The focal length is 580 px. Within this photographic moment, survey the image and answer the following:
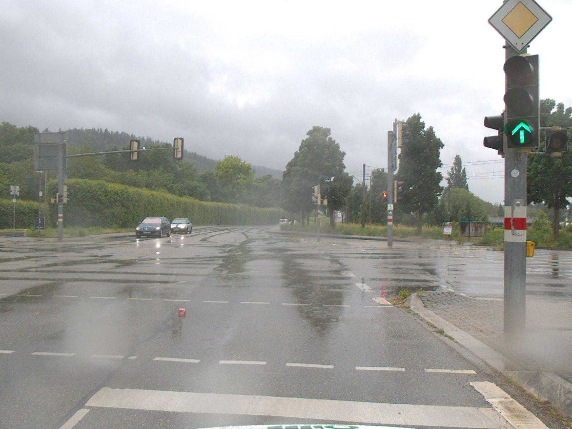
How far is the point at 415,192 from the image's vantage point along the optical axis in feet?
149

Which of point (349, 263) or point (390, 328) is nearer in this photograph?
point (390, 328)

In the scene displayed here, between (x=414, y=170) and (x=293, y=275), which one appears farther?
(x=293, y=275)

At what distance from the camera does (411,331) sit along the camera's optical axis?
767 centimetres

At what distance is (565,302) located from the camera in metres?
10.4

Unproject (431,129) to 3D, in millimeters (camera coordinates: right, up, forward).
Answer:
(11332, 6282, 45022)

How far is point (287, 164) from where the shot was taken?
6519cm

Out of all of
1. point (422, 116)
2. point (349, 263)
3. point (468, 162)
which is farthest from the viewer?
point (422, 116)

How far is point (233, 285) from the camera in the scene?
1232 centimetres

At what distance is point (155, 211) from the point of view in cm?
6358

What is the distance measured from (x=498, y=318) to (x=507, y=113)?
2868 millimetres

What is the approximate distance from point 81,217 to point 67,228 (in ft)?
15.2

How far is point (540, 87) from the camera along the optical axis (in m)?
7.30

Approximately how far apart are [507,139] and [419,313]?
9.54 ft

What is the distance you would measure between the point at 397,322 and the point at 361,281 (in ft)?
17.0

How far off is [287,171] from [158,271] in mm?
49543

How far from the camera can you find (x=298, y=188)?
52923 millimetres

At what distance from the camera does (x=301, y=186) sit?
2108 inches

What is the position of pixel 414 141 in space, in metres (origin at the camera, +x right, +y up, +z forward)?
(9.94, 5.37, 44.70)

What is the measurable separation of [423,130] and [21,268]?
3533 centimetres

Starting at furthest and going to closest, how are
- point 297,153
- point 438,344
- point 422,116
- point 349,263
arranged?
point 297,153, point 422,116, point 349,263, point 438,344

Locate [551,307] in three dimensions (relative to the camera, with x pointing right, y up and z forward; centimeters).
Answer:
(449, -150, 979)

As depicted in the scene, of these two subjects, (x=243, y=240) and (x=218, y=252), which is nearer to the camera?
(x=218, y=252)
